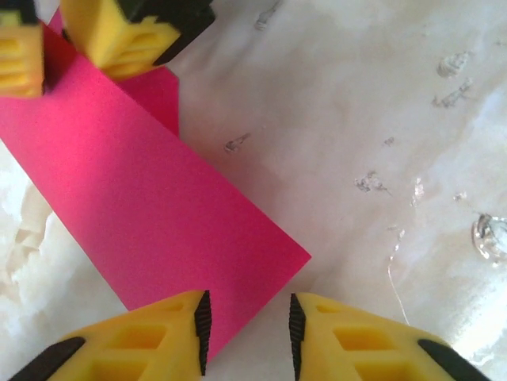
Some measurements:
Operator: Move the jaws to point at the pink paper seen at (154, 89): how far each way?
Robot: Jog 4.3 cm to the left and 5.3 cm up.
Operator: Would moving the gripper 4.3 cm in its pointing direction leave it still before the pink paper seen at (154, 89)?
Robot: yes
